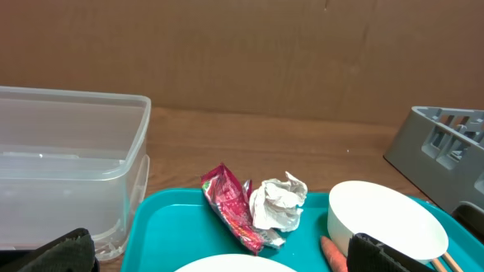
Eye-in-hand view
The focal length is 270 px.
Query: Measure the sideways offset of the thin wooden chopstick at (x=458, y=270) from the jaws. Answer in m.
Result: 0.256 m to the right
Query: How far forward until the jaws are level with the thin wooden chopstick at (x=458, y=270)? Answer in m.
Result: ~0.130 m
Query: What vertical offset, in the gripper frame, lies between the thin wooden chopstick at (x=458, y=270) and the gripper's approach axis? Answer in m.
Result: 0.172 m down
